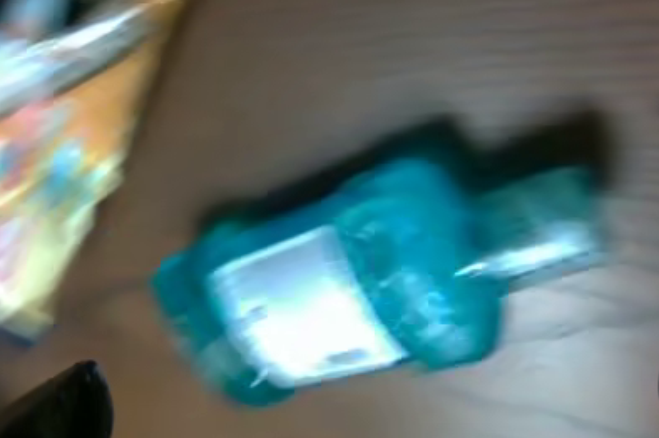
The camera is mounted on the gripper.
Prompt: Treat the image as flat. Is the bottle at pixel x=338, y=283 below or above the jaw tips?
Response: The bottle at pixel x=338, y=283 appears above the jaw tips in the image.

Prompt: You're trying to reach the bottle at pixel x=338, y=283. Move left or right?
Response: Going by the photo, left.

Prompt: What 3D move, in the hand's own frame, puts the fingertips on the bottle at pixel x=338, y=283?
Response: The gripper should go 1.0 cm to the left, 2.6 cm down and 7.4 cm forward.

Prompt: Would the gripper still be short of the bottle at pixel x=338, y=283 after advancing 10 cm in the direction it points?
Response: nope

